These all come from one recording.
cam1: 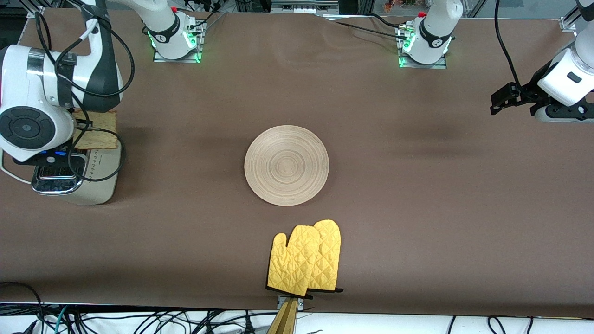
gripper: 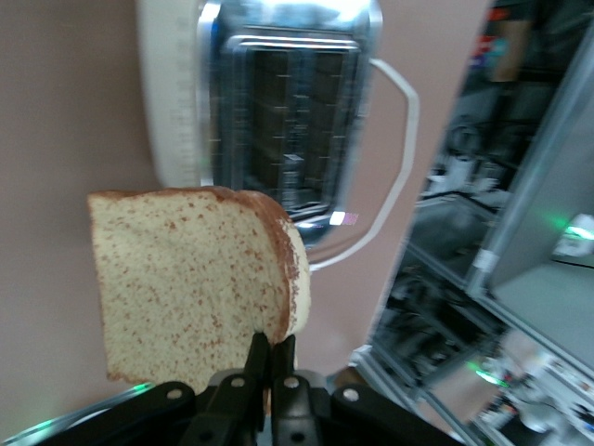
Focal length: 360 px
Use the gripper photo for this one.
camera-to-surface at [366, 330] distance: 38in.
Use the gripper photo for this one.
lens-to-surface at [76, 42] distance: 13in.
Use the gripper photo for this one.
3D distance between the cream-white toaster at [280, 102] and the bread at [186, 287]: 7in.
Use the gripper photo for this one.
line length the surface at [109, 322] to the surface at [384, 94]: 21in.
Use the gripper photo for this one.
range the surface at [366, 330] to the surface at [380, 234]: 13in.
